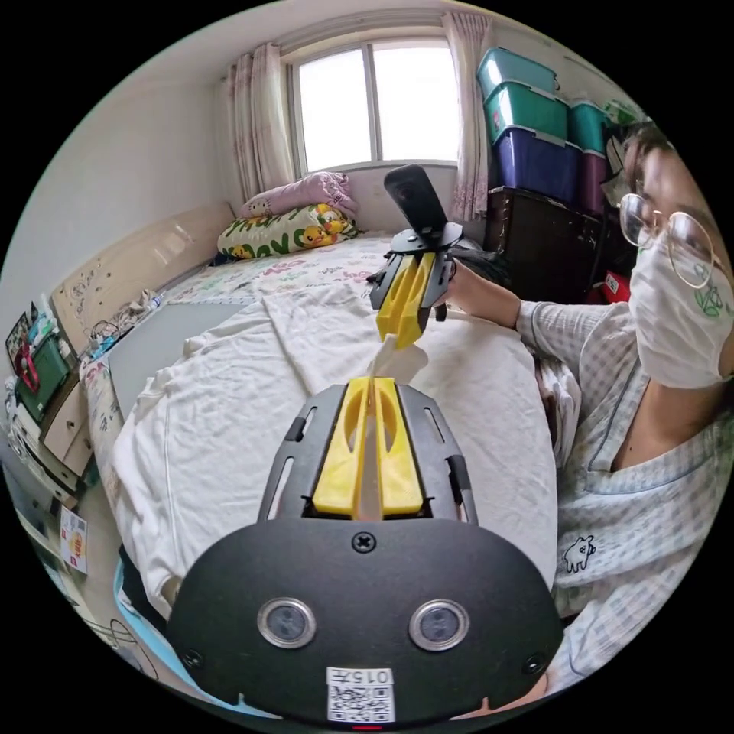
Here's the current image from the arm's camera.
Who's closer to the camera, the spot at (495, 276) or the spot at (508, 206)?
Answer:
The spot at (495, 276).
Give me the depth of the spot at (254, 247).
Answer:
1.71 m.
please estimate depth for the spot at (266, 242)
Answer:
1.66 m.
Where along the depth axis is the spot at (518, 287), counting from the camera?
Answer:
1.31 m.
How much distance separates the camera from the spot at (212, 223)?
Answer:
2.07 m.
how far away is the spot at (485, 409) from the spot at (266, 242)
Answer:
2.19 m.
